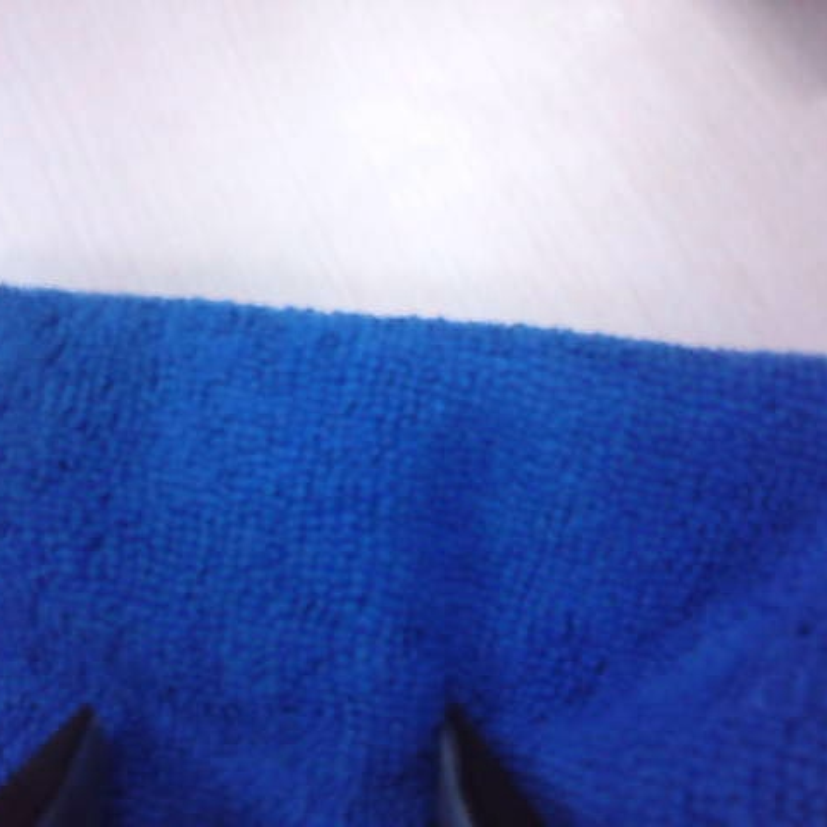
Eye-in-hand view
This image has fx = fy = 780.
How far up or down in the gripper frame must the TCP shift to be aligned with the rag at [335, 519]? -> Jog 17 mm up.
Determine if the end effector, advanced 30 mm along its pointing direction, would still be short of the rag at [335, 519]. -> no
sideways move needed to align with the rag at [335, 519]? -> Probably 7 mm to the right.
